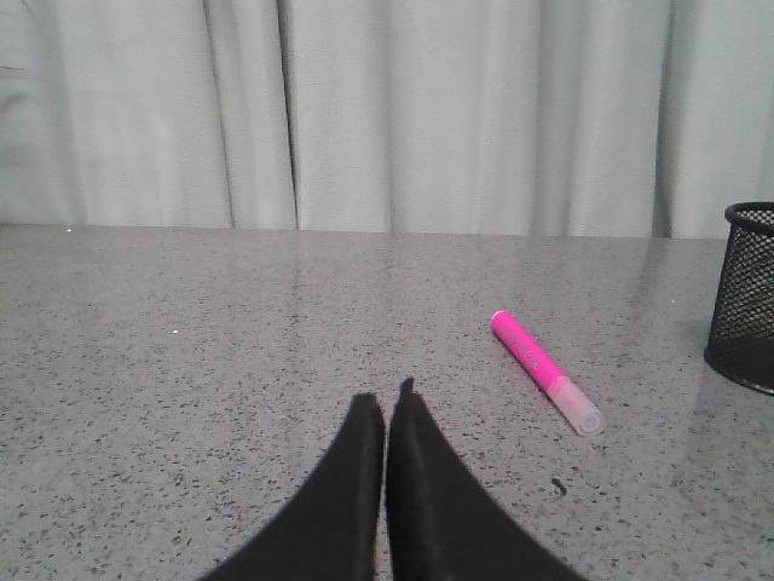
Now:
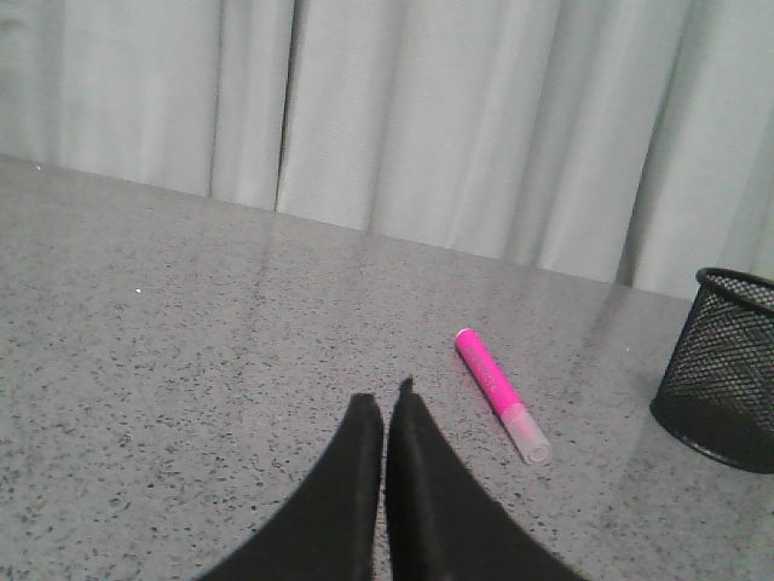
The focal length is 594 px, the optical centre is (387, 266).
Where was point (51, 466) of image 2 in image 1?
[113, 515]
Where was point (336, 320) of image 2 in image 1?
[370, 325]
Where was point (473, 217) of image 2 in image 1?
[493, 197]
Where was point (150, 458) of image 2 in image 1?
[205, 491]
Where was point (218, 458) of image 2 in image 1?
[270, 481]
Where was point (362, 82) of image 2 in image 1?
[357, 87]
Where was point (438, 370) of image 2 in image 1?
[478, 357]
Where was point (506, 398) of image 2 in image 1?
[549, 373]
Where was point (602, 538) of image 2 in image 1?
[669, 497]
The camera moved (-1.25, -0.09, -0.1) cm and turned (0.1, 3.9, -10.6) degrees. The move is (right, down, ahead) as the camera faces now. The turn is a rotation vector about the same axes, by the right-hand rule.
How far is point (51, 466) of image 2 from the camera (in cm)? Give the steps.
Match in image 1: (113, 515)
Lens distortion: small
Corrected for the turn = (113, 515) rotated by (-0.1, -3.9, 10.6) degrees = (19, 465)
Disparity in x = 19 - 51 = -32 px
Pixels from centre = 19 - 387 = -368 px
Depth = (focal length * move right - pixels from centre * move ahead) / disparity = (594 * (-1.25) - (-368) * (-0.1)) / (-32) = (-742.5 - 36.8) / (-32) = -779.3 / (-32) = 24.4 cm
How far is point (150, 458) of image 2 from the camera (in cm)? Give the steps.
Match in image 1: (205, 491)
Lens distortion: small
Corrected for the turn = (205, 491) rotated by (-0.1, -3.9, 10.6) degrees = (120, 456)
Disparity in x = 120 - 150 = -30 px
Pixels from centre = 120 - 387 = -267 px
Depth = (focal length * move right - pixels from centre * move ahead) / disparity = (594 * (-1.25) - (-267) * (-0.1)) / (-30) = (-742.5 - 26.7) / (-30) = -769.2 / (-30) = 25.6 cm
